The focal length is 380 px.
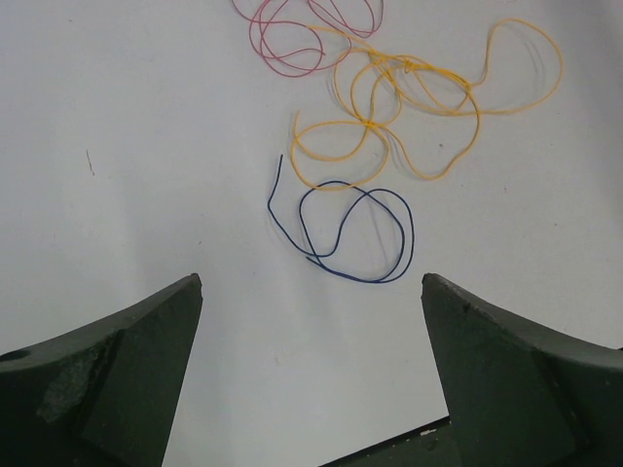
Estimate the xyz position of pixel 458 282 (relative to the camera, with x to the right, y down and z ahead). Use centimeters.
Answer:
(13.9, 4.4, 36.6)

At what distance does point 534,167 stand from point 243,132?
303 millimetres

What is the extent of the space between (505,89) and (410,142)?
130mm

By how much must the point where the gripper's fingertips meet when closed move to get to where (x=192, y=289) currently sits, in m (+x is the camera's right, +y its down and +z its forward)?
(-0.043, 0.002, -0.011)

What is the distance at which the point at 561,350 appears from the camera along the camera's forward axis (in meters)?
0.07

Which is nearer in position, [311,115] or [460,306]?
[460,306]

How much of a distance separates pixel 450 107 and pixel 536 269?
18.8 centimetres

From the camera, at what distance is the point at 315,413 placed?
1.083 feet

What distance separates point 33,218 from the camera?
0.33 meters

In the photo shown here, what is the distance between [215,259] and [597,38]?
19.44 inches

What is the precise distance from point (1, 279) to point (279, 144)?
26.6 cm

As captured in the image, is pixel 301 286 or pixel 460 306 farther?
pixel 301 286

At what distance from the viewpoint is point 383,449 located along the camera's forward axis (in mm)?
332

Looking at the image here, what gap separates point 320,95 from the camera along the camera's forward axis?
38.1 cm

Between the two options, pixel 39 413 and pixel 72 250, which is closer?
pixel 39 413

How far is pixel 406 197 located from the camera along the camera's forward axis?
1.227ft

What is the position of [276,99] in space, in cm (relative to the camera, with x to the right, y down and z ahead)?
(-3.7, -13.5, 37.4)

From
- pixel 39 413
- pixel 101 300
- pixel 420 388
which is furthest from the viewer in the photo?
pixel 420 388

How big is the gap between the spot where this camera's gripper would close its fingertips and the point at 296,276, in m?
0.20

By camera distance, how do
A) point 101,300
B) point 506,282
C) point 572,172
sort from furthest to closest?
point 572,172, point 506,282, point 101,300

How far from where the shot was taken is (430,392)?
1.134 ft

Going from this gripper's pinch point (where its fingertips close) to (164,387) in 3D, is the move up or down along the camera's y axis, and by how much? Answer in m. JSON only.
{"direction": "down", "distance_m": 0.027}

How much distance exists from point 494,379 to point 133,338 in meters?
0.09

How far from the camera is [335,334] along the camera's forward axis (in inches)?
13.52

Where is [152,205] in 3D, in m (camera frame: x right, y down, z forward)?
(-0.147, -0.028, 0.342)

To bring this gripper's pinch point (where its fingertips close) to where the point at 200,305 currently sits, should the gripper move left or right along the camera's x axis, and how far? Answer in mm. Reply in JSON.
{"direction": "left", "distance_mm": 43}

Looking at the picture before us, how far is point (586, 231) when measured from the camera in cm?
39.3
